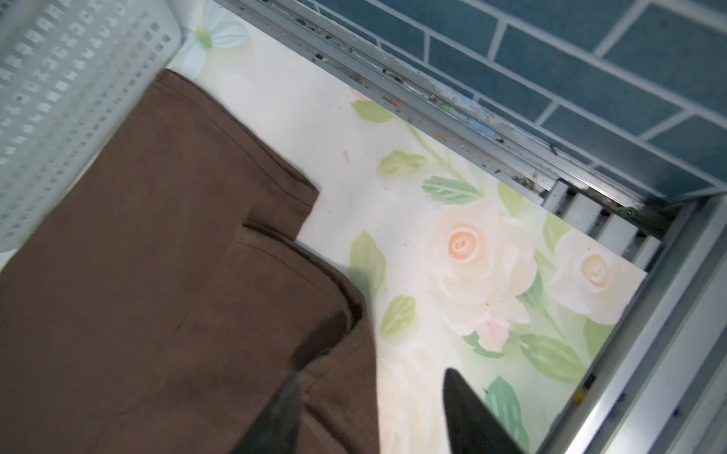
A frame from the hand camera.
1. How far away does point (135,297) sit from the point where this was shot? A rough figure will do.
23 cm.
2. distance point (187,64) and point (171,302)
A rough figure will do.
22 cm.
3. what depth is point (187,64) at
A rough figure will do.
26 cm.
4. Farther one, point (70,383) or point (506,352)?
Point (70,383).
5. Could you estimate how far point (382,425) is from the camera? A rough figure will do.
19 cm.
